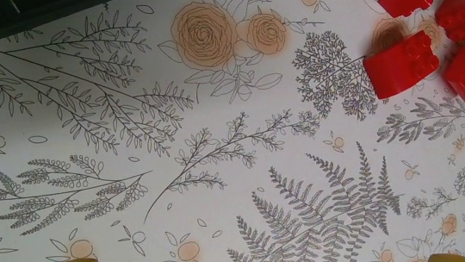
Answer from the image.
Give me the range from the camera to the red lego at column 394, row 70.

24cm

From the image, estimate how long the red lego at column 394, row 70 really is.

5cm

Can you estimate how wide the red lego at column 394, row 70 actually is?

3cm

